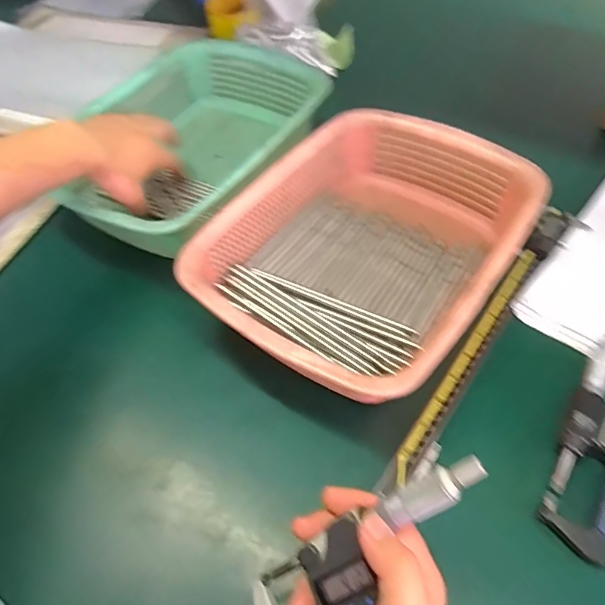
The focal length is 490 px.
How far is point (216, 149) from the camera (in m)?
0.502
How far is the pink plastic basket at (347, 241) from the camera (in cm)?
45.2
